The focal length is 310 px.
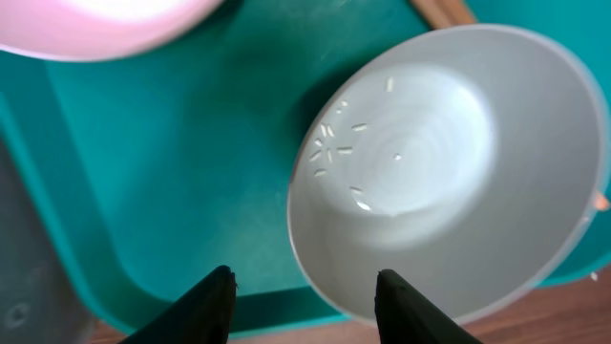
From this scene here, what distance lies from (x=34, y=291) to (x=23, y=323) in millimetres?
12

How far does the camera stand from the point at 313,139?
141 mm

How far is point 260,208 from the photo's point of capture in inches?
6.19

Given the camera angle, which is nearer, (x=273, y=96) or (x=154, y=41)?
(x=154, y=41)

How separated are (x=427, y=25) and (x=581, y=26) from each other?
0.252 ft

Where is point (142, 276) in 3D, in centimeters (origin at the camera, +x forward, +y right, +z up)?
(16.3, -8.7, -5.5)

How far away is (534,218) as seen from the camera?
13.8 cm

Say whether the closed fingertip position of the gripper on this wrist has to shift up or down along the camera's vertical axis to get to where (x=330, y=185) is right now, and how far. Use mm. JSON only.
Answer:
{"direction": "up", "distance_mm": 27}

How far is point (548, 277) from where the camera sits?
17.9 cm

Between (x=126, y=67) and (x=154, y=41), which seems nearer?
(x=154, y=41)

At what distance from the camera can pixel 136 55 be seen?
127 mm

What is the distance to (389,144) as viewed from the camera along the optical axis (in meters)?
0.150

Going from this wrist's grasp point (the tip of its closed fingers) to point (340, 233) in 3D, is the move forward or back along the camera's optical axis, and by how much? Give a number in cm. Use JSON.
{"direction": "forward", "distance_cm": 6.1}

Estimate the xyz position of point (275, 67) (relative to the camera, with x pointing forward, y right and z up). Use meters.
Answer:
(0.135, -0.013, 0.046)

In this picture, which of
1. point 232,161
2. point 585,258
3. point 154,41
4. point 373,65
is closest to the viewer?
point 154,41

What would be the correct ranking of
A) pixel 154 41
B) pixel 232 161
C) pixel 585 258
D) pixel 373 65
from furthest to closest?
pixel 585 258 → pixel 232 161 → pixel 373 65 → pixel 154 41

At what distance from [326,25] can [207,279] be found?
0.109 metres

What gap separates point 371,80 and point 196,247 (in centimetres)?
11.9

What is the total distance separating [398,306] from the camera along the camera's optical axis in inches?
2.94

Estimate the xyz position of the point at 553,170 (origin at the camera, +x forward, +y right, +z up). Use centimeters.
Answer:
(13.0, 10.5, 0.1)

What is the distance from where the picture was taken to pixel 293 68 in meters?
0.136

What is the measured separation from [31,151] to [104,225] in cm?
4.5

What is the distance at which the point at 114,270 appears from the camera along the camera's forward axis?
157mm

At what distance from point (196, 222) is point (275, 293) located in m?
0.062

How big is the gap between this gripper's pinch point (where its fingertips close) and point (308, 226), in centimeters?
4.3

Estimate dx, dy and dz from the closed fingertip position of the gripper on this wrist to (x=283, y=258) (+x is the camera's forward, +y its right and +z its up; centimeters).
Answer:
(7.4, -1.2, -1.3)

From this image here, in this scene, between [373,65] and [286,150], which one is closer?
[373,65]
